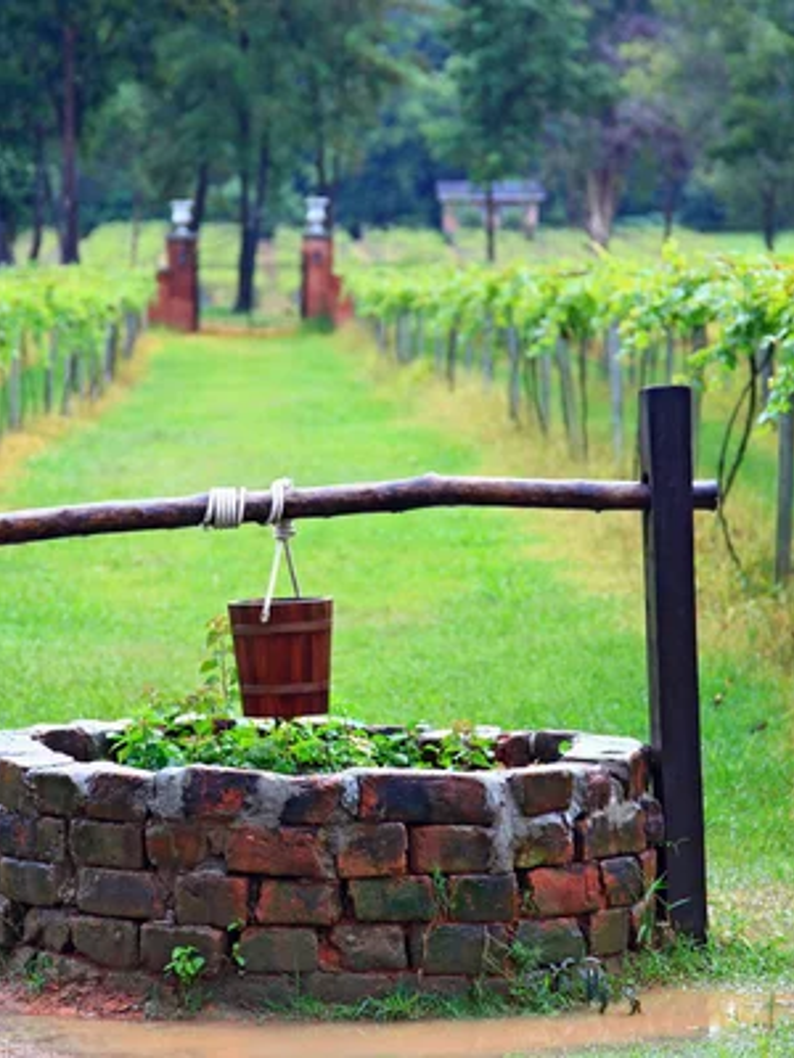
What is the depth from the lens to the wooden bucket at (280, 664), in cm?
692.6
